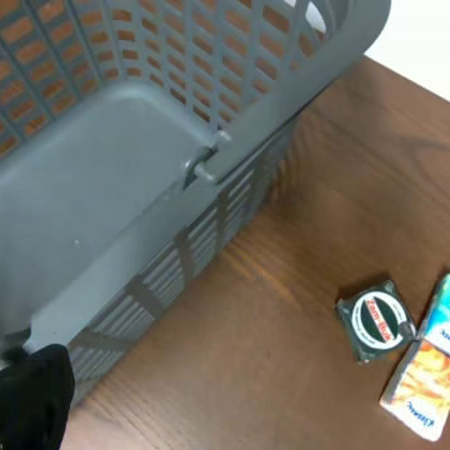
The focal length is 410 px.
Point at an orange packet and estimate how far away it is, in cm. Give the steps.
Position in the image: (425, 385)
Edges: (406, 424), (444, 353)
Apparent span = sqrt((444 - 406)^2 + (424 - 353)^2) = 81 px
Physical span: about 7.5 cm
Depth = focal length * physical span / apparent span = 410 * 7.5 / 81 = 38.0 cm
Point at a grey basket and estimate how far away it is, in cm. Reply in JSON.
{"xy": [105, 108], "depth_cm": 48.2}
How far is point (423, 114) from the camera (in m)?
0.531
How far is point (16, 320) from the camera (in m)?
0.388
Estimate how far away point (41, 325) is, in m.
0.143
